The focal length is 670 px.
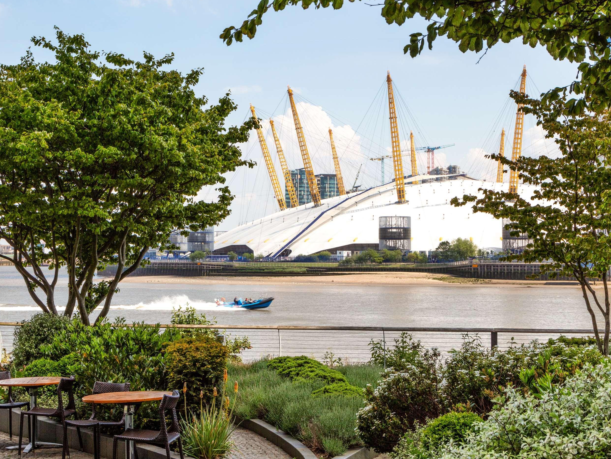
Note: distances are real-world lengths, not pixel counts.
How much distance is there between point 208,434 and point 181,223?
29.6ft

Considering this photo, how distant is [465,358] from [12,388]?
20.6 ft

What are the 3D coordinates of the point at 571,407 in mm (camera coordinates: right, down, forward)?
(1598, 1067, 4228)

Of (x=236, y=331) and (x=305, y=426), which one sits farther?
(x=236, y=331)

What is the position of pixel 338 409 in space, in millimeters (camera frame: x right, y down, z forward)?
(411, 2302, 8738)

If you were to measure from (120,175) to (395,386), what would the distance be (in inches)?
314

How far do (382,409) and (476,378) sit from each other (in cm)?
106

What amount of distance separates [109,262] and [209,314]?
3527 centimetres

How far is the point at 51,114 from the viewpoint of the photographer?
12298mm

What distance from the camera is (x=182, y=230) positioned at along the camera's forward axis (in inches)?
645

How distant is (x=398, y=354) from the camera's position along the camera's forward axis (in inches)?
355

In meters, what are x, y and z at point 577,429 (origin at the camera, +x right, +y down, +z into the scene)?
(1.50, 1.11, 3.91)

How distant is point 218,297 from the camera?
237 feet

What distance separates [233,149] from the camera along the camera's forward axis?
1570 cm

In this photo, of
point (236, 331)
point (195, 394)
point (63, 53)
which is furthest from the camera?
point (236, 331)

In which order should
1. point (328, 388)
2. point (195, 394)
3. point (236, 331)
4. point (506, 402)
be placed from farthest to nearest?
point (236, 331) > point (328, 388) > point (195, 394) > point (506, 402)

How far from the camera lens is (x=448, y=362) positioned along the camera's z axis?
8070mm

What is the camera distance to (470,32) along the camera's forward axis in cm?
469

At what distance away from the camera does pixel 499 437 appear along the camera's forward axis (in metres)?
4.08

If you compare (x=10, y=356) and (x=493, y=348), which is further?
(x=10, y=356)

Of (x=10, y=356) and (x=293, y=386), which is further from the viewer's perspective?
(x=10, y=356)

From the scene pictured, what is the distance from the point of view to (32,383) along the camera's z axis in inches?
321

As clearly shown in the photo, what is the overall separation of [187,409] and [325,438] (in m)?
1.71
